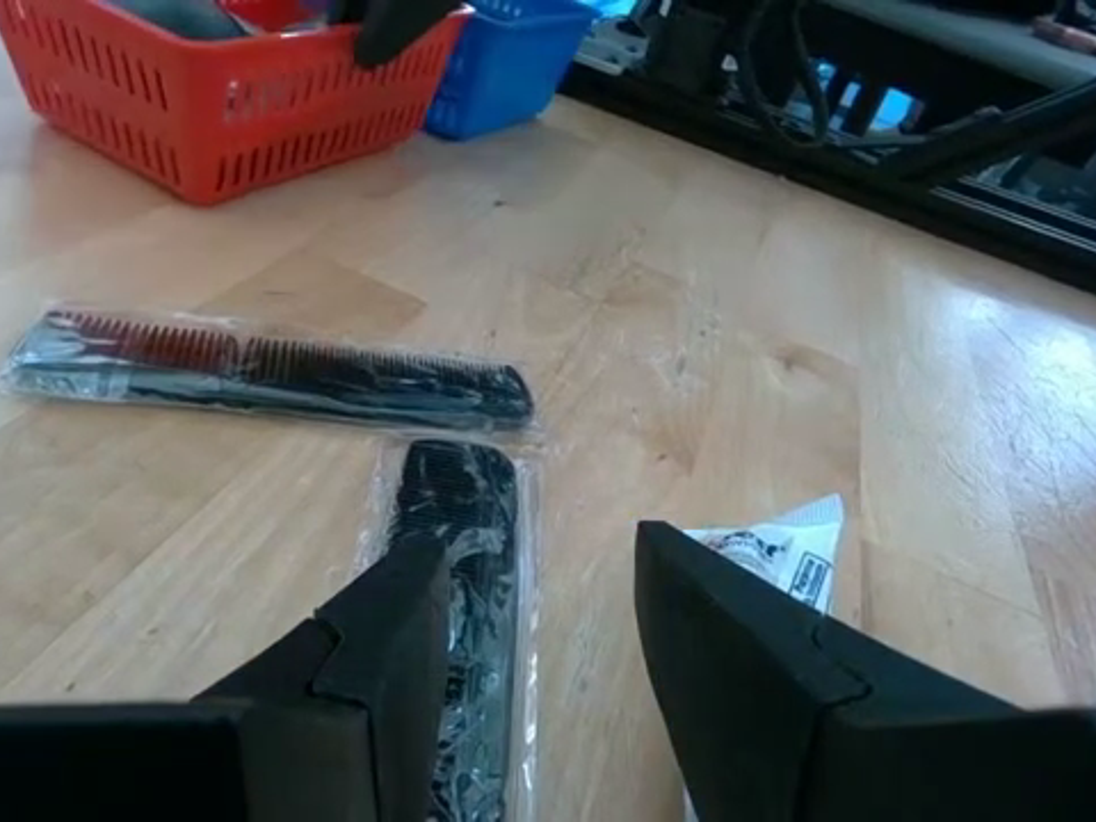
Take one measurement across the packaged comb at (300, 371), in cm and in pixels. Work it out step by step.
Real size ≈ 13.0 cm
Opposite edges: (15, 347), (527, 391)
Size in pixels = √((527 - 15)² + (391 - 347)²) = 514 px
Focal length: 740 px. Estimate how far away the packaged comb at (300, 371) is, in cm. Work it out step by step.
Distance = focal length × real size / size in pixels = 740 × 13.0 / 514 = 18.7 cm
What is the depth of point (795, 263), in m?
0.34
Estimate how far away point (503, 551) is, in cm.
16.2
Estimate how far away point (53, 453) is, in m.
0.16
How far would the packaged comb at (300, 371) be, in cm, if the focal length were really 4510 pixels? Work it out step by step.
Distance = focal length × real size / size in pixels = 4510 × 13.0 / 514 = 114.1 cm
